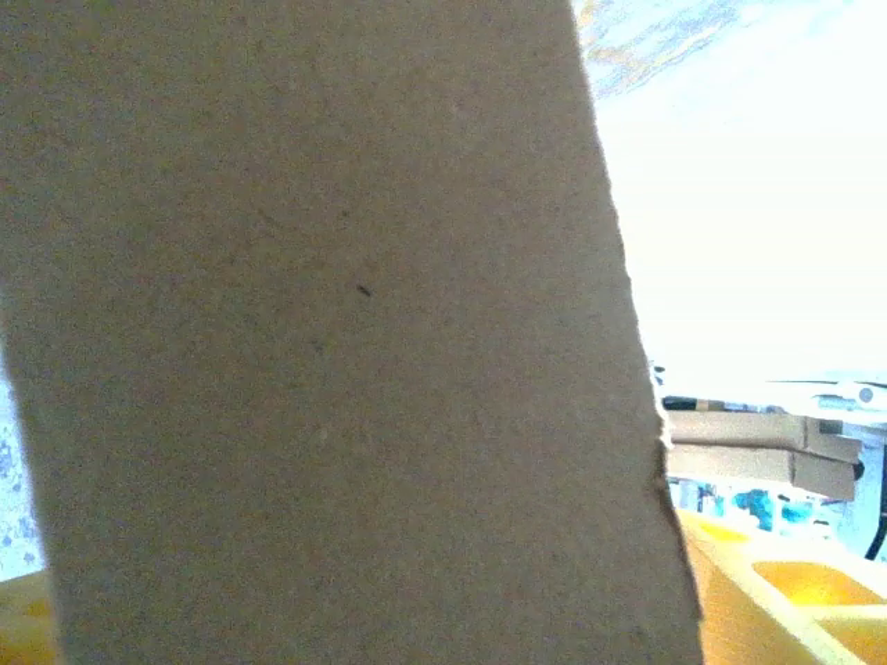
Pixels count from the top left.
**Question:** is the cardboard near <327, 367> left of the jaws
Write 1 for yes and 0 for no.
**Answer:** 1

